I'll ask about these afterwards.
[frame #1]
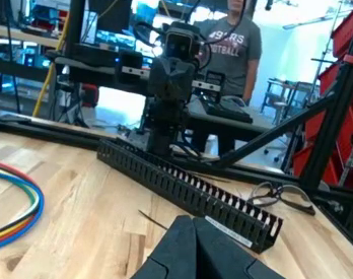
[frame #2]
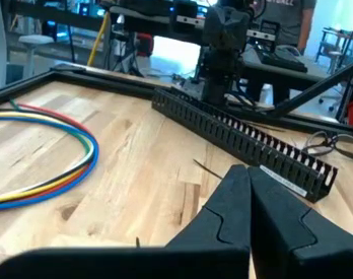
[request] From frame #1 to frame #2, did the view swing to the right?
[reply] No
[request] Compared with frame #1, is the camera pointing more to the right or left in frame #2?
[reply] Left
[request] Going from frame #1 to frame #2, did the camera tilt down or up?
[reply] Down
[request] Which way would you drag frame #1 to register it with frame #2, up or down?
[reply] Up
